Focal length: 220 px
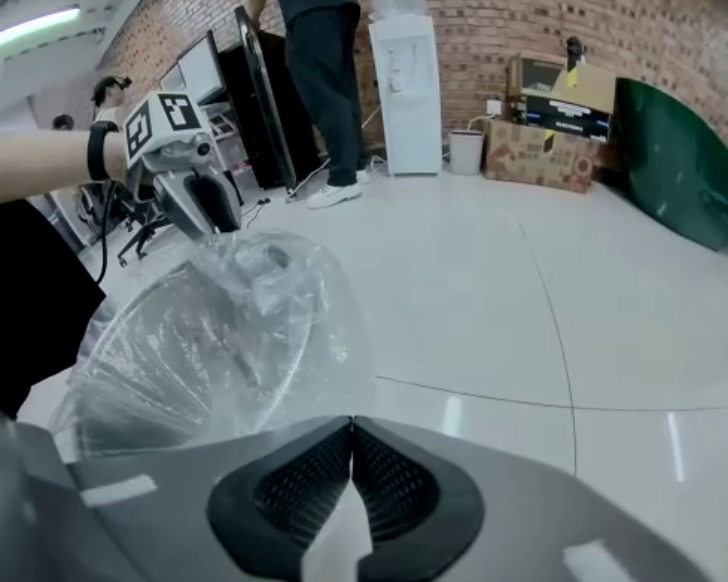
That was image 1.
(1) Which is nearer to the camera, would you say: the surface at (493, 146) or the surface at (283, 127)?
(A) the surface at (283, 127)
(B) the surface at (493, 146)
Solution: B
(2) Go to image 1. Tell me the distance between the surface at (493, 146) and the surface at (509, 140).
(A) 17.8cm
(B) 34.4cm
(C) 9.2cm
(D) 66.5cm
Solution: C
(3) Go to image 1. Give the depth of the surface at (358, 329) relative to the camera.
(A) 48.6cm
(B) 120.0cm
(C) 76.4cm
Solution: A
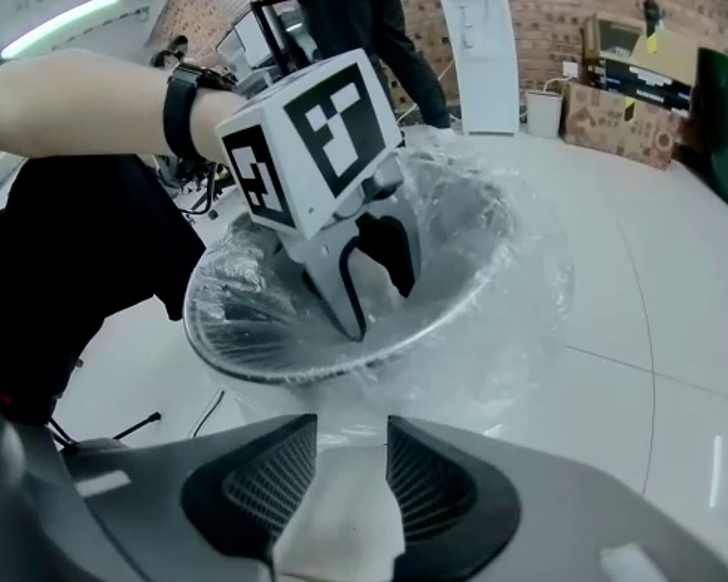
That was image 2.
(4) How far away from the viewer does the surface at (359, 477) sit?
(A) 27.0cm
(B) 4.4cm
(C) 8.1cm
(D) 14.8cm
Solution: A
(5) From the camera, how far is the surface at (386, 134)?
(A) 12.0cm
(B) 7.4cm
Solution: A
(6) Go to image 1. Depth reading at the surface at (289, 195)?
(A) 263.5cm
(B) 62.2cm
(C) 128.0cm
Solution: C
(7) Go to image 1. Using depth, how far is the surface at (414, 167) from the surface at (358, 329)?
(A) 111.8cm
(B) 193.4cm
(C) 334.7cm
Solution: A
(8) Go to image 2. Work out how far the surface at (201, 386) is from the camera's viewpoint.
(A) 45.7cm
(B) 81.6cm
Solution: A
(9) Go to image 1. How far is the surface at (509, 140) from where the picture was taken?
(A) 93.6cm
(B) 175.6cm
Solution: A
